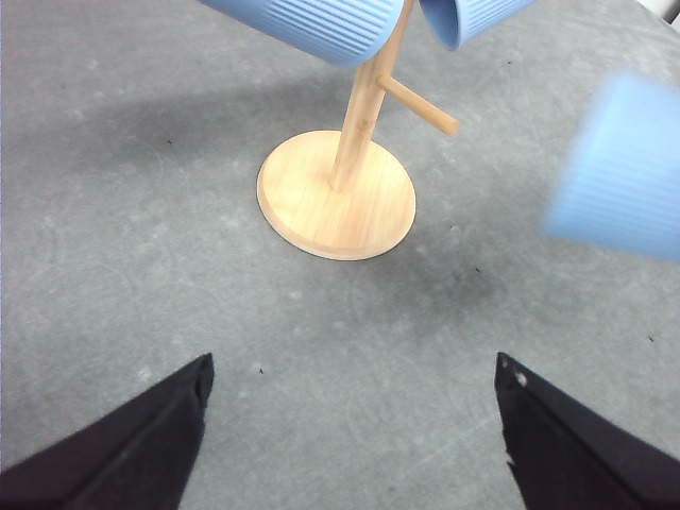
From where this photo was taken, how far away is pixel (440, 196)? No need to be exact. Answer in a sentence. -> It's about 50 centimetres away.
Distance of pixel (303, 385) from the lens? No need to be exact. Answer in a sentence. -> Its depth is about 36 centimetres.
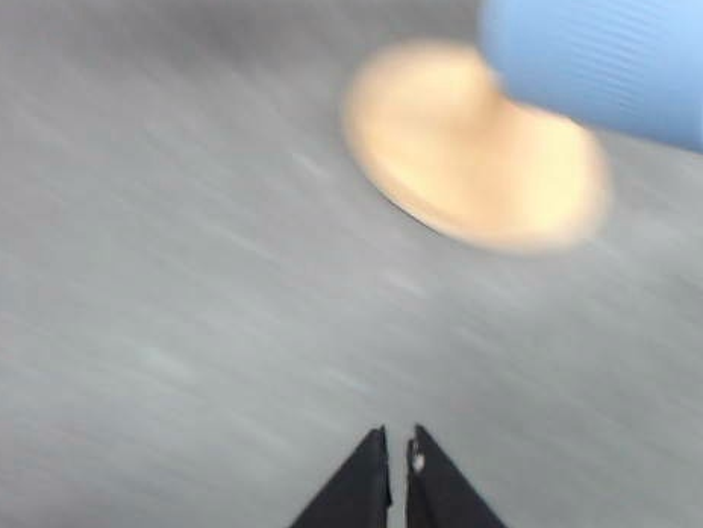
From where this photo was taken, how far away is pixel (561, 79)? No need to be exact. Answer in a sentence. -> It's about 27 centimetres away.
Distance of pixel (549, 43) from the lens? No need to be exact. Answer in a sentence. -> Its depth is about 27 centimetres.
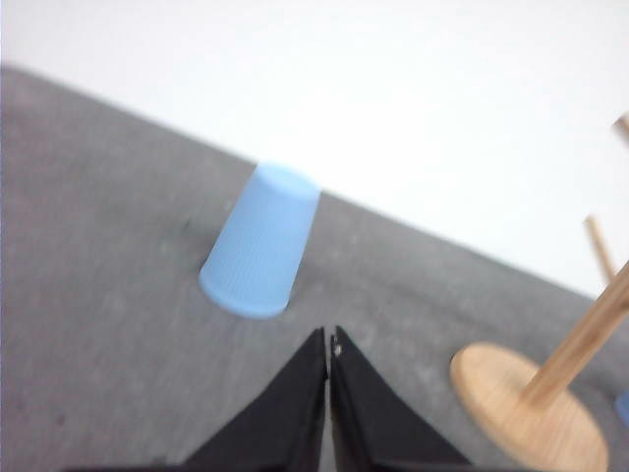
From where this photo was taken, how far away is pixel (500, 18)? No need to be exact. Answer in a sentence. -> It's about 65 centimetres away.
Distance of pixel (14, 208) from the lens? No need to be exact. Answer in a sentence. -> Its depth is about 37 centimetres.
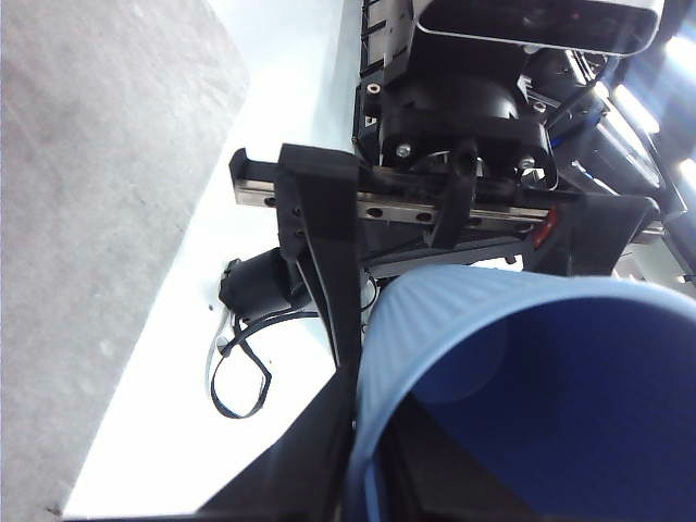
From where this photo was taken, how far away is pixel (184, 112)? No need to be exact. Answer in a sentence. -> It's about 53 centimetres away.
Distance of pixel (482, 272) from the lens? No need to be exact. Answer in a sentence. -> Its depth is about 11 centimetres.
